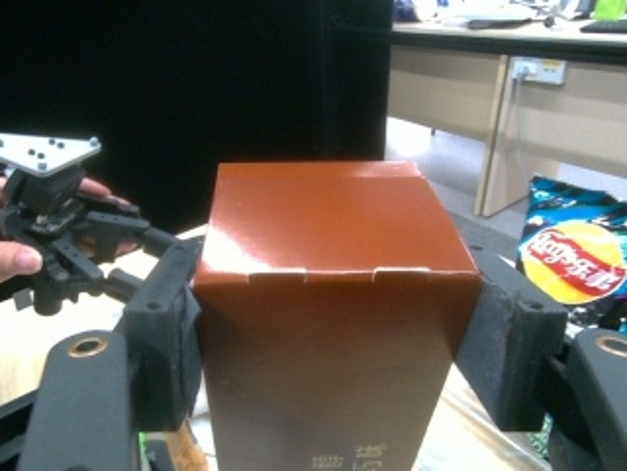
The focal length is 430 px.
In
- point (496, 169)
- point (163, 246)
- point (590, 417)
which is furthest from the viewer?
point (496, 169)

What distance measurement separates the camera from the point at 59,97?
1.102 meters

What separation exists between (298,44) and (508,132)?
2.736 ft

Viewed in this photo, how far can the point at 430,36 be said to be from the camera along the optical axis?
4.099ft

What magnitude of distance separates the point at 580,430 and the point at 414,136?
276.8 centimetres

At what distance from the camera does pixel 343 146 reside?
1.661m

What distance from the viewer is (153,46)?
119.9 cm

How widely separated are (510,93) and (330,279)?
67.12 inches

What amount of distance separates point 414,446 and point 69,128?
51.24 inches

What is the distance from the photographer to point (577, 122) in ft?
4.714

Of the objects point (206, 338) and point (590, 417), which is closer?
point (590, 417)

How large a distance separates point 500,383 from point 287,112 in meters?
1.546

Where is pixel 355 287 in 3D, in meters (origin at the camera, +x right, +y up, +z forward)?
(0.007, -0.009, 0.077)

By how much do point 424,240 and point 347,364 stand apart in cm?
2.9

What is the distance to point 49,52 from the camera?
41.45 inches

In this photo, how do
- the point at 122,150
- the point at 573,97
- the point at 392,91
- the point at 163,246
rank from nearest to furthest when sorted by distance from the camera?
the point at 163,246 < the point at 122,150 < the point at 573,97 < the point at 392,91

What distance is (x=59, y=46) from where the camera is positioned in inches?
41.79

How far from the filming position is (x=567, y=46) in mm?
993

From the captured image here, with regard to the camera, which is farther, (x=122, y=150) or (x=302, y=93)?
(x=302, y=93)

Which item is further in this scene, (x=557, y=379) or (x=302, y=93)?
(x=302, y=93)

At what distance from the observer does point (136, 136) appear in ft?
4.127

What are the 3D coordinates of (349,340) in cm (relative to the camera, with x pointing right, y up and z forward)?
(0.7, -2.0, 8.4)

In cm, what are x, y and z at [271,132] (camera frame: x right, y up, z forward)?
(-15.4, 37.2, 153.8)
